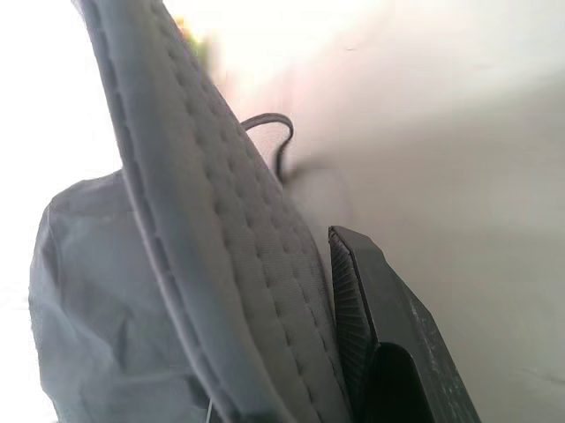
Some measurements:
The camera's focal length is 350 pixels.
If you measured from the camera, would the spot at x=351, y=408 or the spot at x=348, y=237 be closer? I'd say the spot at x=351, y=408.
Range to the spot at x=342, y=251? Roughly 7.8 cm.
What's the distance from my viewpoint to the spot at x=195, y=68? Somewhere near 6.4 cm.
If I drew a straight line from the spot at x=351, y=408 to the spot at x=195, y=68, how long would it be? Best guess: 6.8 cm.
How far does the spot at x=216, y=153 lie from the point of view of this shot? Approximately 5.8 cm.
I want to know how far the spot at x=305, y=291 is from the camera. Estimated at 6.6 cm.
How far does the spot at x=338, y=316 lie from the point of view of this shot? Around 7.3 cm.
